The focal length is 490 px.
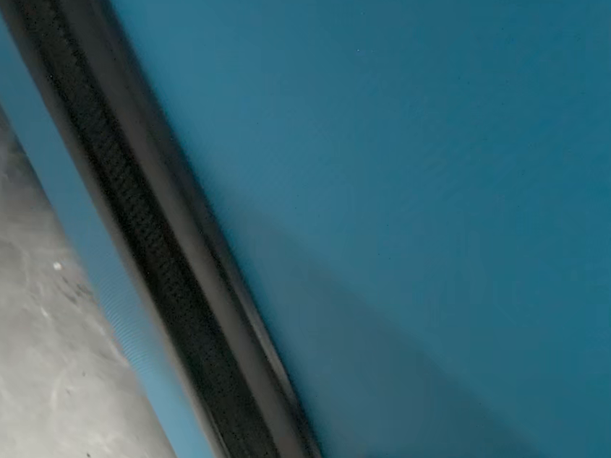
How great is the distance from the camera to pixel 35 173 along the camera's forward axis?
0.609ft

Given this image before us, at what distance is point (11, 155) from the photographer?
0.180 meters

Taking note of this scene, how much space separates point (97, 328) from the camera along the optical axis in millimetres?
204

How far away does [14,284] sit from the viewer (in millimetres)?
179

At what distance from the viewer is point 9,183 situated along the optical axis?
0.179 meters

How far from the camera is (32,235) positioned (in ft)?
0.607

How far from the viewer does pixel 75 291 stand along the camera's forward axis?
0.198 meters

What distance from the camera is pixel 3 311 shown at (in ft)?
0.580

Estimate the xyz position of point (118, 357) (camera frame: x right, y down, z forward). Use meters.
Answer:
(-0.087, 0.056, 0.210)

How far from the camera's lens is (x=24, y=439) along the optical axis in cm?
18.1
